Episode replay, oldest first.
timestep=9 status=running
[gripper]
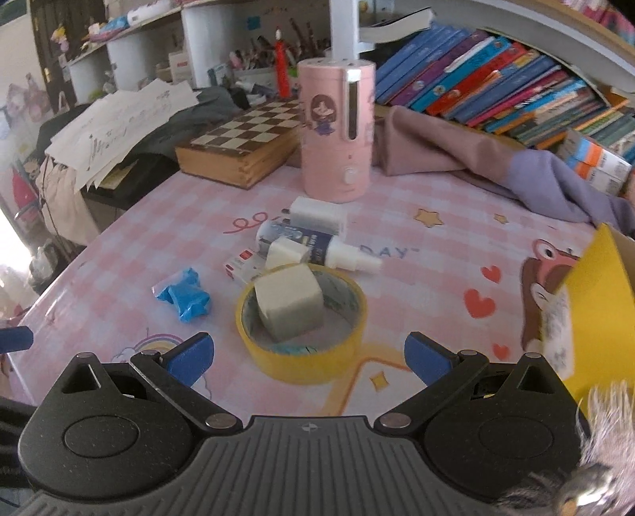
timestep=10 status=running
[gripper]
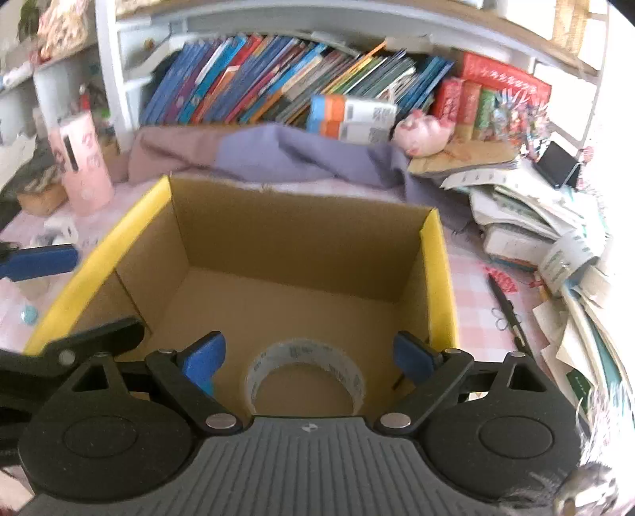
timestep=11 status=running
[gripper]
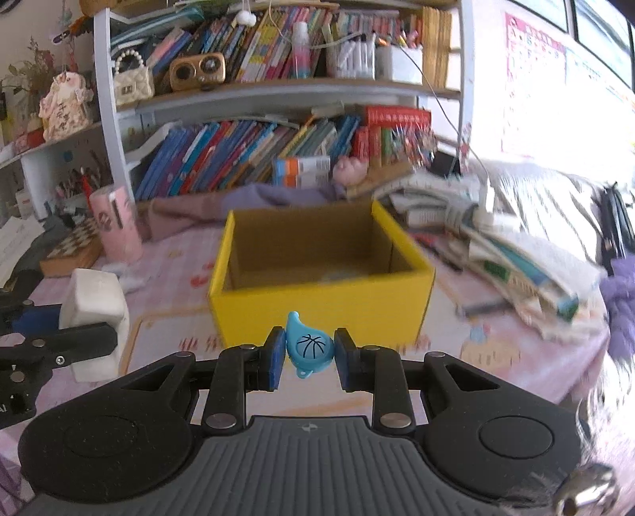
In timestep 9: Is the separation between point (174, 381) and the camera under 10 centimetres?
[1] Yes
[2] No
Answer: [1] Yes
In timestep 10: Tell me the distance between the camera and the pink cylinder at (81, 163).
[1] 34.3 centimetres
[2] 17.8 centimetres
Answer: [1] 34.3 centimetres
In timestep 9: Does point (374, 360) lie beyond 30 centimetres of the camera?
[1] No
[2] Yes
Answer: [1] No
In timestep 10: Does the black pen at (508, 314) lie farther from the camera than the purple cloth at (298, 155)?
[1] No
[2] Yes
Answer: [1] No
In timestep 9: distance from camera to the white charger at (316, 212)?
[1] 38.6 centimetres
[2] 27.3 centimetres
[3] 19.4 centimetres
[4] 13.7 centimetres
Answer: [2] 27.3 centimetres
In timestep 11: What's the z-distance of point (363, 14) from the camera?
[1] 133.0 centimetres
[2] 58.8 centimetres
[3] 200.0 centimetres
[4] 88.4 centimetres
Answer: [2] 58.8 centimetres
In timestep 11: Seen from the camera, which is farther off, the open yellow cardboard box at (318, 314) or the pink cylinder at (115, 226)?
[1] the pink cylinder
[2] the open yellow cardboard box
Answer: [1] the pink cylinder
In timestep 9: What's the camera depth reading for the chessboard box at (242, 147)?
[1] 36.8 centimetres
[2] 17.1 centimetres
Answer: [1] 36.8 centimetres
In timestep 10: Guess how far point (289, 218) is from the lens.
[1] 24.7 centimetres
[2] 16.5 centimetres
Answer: [1] 24.7 centimetres
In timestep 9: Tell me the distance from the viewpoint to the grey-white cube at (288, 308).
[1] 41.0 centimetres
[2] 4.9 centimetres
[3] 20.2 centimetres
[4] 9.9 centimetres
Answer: [3] 20.2 centimetres
